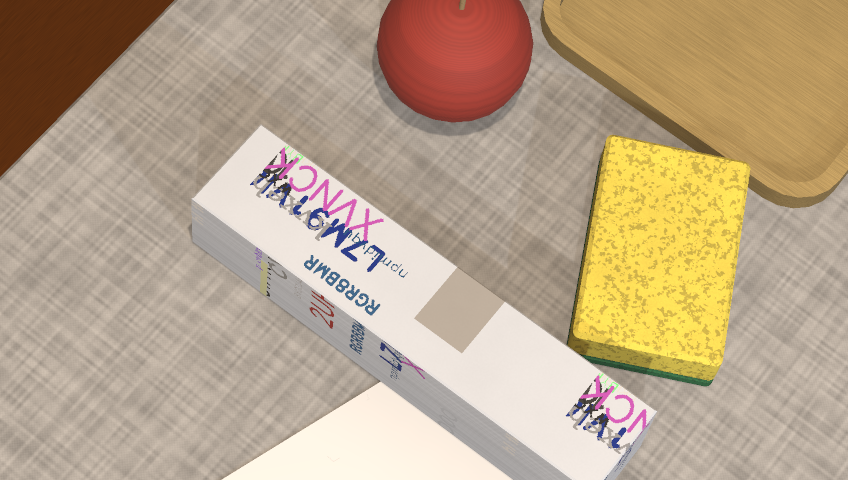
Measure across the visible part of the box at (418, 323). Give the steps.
Actual size ≈ 20.7 cm
Edges: (213, 175), (620, 470)
Size in pixels = sqrt((620 - 213)^2 + (470 - 175)^2) = 503 px
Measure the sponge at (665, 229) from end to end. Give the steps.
Actual size ≈ 10.1 cm
Edges: (641, 372), (680, 148)
Size in pixels = sqrt((680 - 641)^2 + (372 - 148)^2) = 227 px
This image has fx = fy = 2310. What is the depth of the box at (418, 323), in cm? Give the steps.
Depth = focal length * actual size / size in pixels = 2310 * 20.7 / 503 = 95.1 cm
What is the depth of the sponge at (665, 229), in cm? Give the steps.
Depth = focal length * actual size / size in pixels = 2310 * 10.1 / 227 = 102.8 cm
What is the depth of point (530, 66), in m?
1.047
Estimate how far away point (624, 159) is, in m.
1.001
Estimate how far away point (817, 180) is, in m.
1.021
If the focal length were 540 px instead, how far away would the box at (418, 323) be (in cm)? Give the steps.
Depth = focal length * actual size / size in pixels = 540 * 20.7 / 503 = 22.2 cm
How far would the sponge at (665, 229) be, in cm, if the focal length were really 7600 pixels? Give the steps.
Depth = focal length * actual size / size in pixels = 7600 * 10.1 / 227 = 338.1 cm
